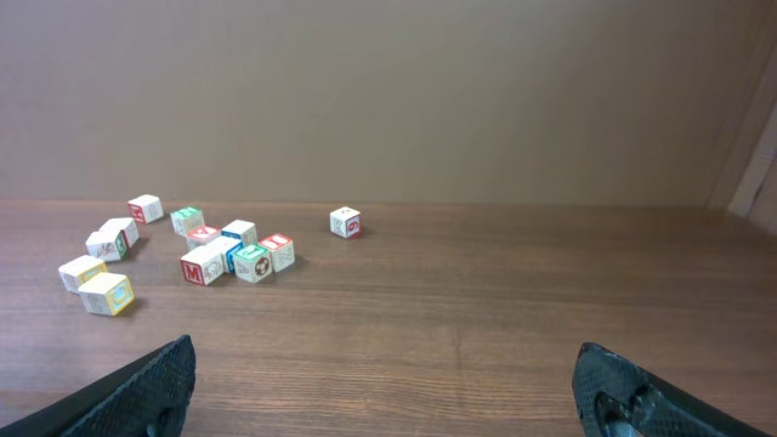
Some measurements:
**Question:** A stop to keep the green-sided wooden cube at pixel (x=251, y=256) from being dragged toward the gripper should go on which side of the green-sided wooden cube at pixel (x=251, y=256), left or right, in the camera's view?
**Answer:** right

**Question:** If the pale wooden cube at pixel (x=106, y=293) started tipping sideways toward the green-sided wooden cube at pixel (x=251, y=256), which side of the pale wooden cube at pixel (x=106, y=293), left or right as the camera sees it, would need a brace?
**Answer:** right

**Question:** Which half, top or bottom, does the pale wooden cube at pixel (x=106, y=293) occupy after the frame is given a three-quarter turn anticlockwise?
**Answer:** top

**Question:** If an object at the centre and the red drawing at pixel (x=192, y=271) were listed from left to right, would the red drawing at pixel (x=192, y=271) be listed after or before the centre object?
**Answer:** before

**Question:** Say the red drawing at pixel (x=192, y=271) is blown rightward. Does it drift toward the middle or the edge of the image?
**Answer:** the middle

